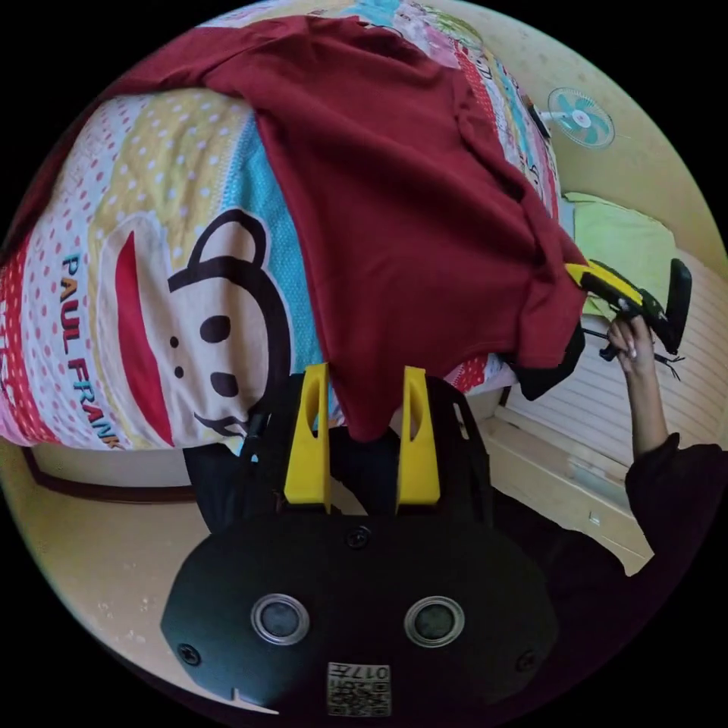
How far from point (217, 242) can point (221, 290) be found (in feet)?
0.113

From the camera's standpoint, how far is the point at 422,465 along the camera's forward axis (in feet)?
0.232

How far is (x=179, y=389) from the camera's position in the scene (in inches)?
4.45

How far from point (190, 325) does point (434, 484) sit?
161 mm

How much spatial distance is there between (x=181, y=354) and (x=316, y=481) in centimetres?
12.5

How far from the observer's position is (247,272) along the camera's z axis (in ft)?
0.410

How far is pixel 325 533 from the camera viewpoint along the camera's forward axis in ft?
0.152

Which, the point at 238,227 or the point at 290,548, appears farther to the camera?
the point at 238,227

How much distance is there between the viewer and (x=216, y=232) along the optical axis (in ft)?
0.336

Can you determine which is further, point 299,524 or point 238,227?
point 238,227

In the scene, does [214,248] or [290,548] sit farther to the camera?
[214,248]

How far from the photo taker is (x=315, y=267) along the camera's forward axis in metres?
0.134

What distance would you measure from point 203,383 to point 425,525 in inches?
6.02

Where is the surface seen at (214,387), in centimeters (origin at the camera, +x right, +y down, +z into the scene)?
(-10.8, 1.1, 12.7)

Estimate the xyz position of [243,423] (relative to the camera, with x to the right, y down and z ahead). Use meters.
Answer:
(-0.098, 0.041, 0.147)

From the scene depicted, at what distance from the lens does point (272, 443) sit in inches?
3.00

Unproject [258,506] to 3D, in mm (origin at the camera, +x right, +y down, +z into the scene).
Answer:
(-36, 44, 56)

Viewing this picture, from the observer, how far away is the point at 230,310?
0.123 meters

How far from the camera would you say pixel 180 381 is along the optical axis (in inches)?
4.43

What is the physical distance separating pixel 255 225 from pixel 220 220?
0.026 meters

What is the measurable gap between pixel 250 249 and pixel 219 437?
5.76 inches

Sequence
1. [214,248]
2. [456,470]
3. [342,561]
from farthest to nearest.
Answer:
[214,248]
[456,470]
[342,561]

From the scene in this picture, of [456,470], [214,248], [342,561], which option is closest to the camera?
[342,561]
